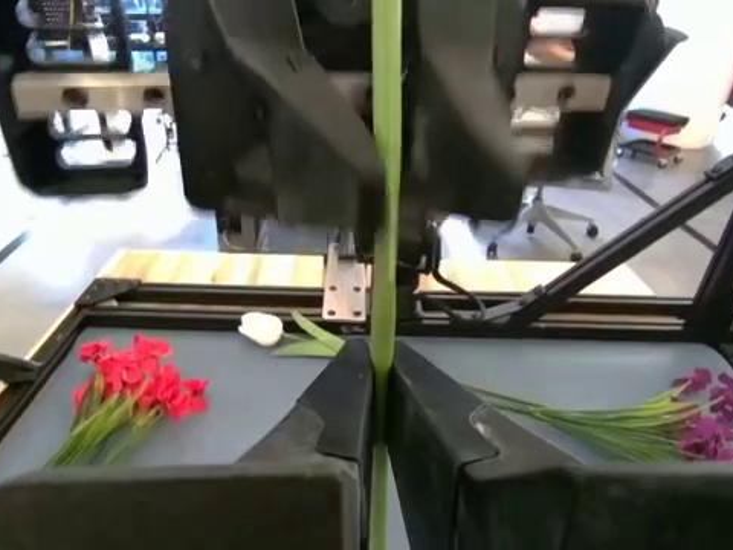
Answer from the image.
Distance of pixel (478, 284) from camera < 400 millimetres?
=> No
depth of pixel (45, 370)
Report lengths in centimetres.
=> Depth: 47.7 centimetres.
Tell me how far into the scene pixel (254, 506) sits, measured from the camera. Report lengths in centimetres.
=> Around 3.5 centimetres.
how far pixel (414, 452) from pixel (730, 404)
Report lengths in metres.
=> About 0.487 metres.
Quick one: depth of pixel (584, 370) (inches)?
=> It's about 21.5 inches away.
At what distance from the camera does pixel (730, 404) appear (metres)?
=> I'd say 0.446 metres.
